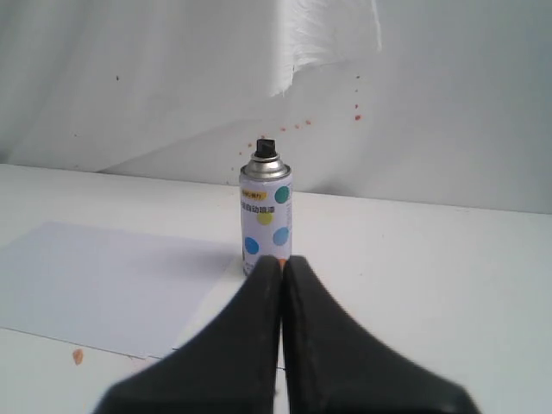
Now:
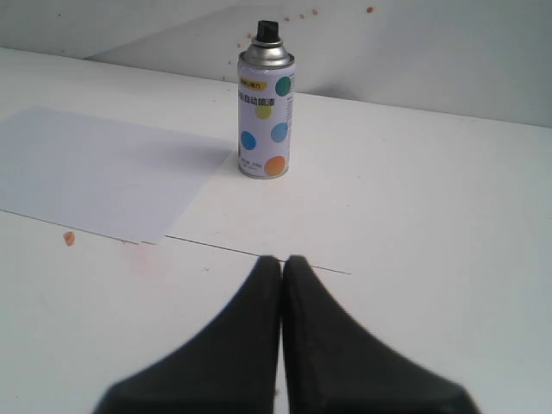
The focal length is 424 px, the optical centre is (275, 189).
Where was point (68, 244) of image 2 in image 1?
[77, 363]
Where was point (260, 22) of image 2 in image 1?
[258, 141]
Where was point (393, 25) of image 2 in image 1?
[381, 129]
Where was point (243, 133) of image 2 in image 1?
[247, 239]
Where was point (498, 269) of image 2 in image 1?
[509, 368]
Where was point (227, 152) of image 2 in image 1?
[231, 256]
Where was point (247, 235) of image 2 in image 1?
hidden
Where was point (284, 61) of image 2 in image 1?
[281, 173]
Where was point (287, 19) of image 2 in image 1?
[284, 129]
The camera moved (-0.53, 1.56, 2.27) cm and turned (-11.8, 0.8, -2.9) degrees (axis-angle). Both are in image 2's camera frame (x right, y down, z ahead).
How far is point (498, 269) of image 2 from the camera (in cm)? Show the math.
Same point in image 1: (509, 368)
Lens distortion: small
Without the rotation = (509, 368) rotated by (11.8, -0.8, 2.9) degrees = (480, 282)
Parallax in x = 480 - 498 = -18 px
Pixels from centre = 480 - 275 = 205 px
Depth = (focal length * move right - pixels from centre * move ahead) / parallax = (424 * (-0.53) - 205 * 2.27) / (-18) = (-224.72 - 465.35) / (-18) = -690.07 / (-18) = 38.3 cm
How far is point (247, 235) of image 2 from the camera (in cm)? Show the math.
Same point in image 1: hidden, so can't triangulate
Depth ~ 40.7 cm
